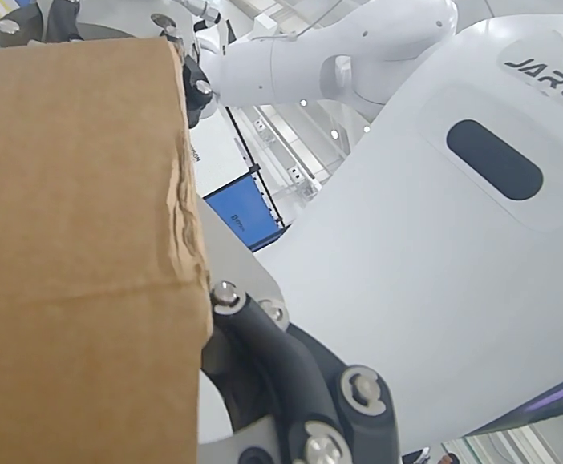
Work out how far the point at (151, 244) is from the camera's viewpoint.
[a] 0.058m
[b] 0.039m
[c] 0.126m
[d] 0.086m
a
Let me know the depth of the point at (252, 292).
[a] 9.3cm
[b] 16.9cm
a
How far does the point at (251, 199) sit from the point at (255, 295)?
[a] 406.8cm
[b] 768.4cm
a
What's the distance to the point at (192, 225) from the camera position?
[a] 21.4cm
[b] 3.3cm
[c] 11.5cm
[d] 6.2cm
d
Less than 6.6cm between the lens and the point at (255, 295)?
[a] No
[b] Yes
a
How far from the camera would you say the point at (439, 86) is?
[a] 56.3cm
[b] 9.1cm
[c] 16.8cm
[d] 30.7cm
d
